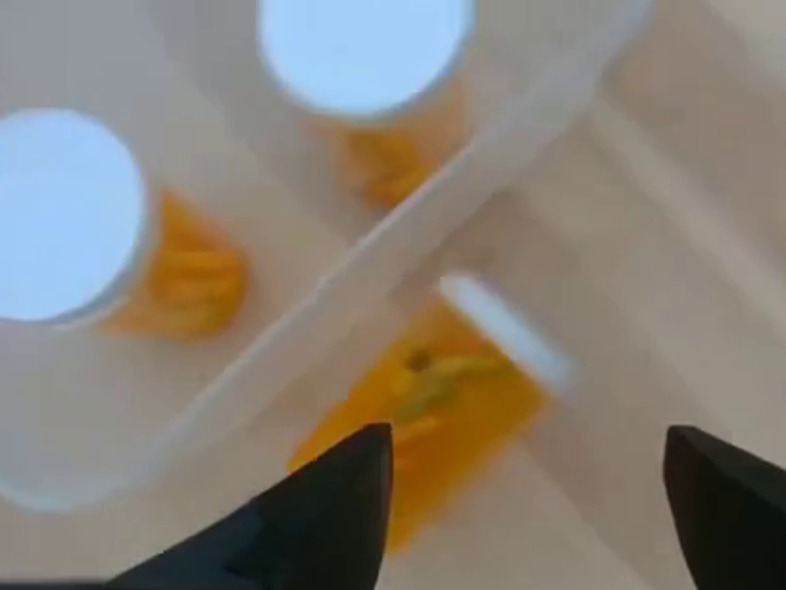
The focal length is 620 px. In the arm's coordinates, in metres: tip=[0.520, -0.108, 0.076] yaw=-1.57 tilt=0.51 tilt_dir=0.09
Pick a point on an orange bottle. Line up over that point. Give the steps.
Orange bottle: at (423, 406)
Going straight down, the gripper lands at: (515, 445)
Error right in the image ~ -0.024 m
Error up in the image ~ 0.010 m
Image right, in the arm's axes = (cos(yaw), sin(yaw)) = (cos(-1.57), sin(-1.57)) = (0.001, -1.000)
Image up, in the arm's axes = (-sin(yaw), cos(yaw)) = (1.000, 0.001)
Move = error right * image right + error up * image up = -0.024 * (0.001, -1.000) + 0.010 * (1.000, 0.001) = (0.010, 0.024) m
Goal = tip + move = (0.520, -0.108) + (0.010, 0.024) = (0.530, -0.084) m
Distance to move = sqrt(0.010**2 + 0.024**2) = 0.026 m
Lined up before moving (within 0.02 m)? 0.026 >= 0.02, so no
